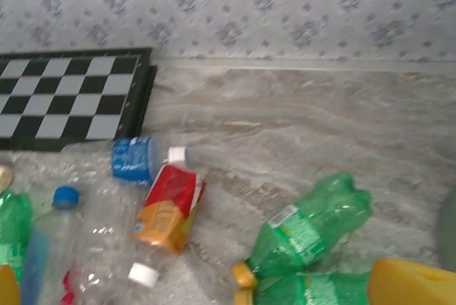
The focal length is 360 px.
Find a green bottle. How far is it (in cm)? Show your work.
Location: (304, 230)
Opposite edges: (237, 282), (358, 189)
Span in pixels = √((358 − 237)² + (282 − 189)²) = 153 px
Physical span ≈ 15.4 cm
Distance from the camera = focal length × physical span ÷ span in pixels = 360 × 15.4 ÷ 153 = 36.2 cm
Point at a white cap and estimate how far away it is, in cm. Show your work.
Location: (143, 274)
Opposite edges: (130, 269), (156, 280)
Span in pixels = √((156 − 130)² + (280 − 269)²) = 28 px
Physical span ≈ 3.0 cm
Distance from the camera = focal length × physical span ÷ span in pixels = 360 × 3.0 ÷ 28 = 38.6 cm
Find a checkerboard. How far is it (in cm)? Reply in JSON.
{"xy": [48, 102], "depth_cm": 54.0}
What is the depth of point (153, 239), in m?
0.37
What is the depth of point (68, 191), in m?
0.44
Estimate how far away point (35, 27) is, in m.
0.64
